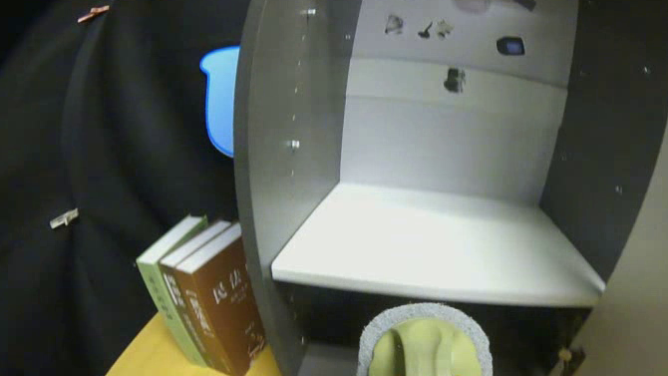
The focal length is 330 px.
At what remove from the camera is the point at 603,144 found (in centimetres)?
29.1

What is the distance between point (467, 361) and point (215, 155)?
2.116ft

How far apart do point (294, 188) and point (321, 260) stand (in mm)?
94

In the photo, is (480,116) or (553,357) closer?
(553,357)

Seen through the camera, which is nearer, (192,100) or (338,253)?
(338,253)

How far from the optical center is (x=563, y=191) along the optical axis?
0.389 m

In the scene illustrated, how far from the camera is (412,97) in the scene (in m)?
0.472

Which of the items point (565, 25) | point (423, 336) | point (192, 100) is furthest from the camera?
point (192, 100)

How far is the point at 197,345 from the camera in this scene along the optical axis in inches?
17.26

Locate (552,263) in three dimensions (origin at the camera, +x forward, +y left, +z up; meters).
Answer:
(0.290, -0.237, -0.090)

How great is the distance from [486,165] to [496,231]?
0.523ft

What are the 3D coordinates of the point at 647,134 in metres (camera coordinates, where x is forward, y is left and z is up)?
(0.206, -0.289, 0.082)

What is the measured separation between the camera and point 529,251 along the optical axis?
0.316 meters

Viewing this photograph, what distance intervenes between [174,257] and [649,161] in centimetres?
55.8

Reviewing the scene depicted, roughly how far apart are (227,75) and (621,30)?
0.652 m

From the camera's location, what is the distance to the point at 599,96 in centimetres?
30.3

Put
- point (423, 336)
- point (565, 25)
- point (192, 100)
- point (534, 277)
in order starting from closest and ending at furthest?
point (423, 336)
point (534, 277)
point (565, 25)
point (192, 100)

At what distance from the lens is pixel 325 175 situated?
460mm

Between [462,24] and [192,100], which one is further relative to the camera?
[192,100]

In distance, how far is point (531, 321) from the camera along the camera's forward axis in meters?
0.377

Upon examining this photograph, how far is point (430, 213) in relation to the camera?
1.377ft

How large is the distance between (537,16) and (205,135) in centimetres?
64.8

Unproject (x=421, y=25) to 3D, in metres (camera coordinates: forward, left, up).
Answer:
(0.432, -0.107, 0.291)
